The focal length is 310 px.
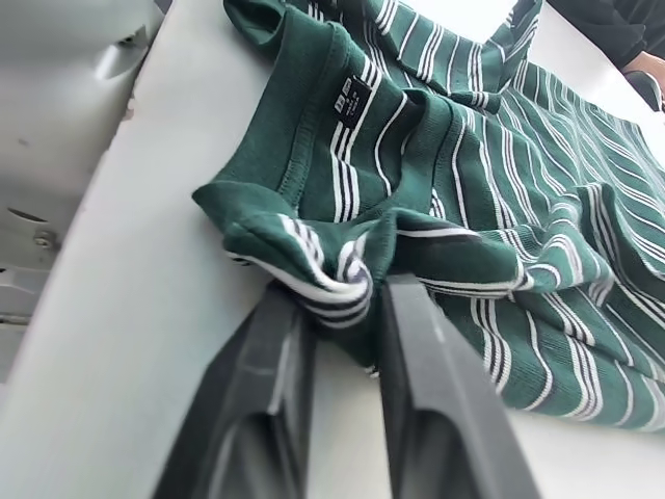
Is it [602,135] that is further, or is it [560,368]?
[602,135]

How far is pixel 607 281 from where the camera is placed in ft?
0.510

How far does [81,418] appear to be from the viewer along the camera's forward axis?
72mm

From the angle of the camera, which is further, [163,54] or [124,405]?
[163,54]

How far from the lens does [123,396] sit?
7.7cm

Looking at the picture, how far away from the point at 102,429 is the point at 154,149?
85mm

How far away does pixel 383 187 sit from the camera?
0.129 m

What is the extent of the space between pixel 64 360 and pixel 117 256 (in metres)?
0.029

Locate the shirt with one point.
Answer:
(321,266)

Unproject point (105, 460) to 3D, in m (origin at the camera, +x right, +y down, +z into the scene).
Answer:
(-0.053, 0.045, 0.071)

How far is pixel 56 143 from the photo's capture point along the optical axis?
0.362 ft

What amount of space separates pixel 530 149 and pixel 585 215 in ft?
0.171

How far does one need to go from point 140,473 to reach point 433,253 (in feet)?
0.313

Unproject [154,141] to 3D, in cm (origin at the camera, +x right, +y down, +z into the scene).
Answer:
(-6.2, -4.1, 10.8)

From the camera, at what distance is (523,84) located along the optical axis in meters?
0.261

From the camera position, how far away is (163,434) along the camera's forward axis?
0.077 metres

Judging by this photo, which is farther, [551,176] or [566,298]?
[551,176]

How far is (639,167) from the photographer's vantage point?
30.1 cm
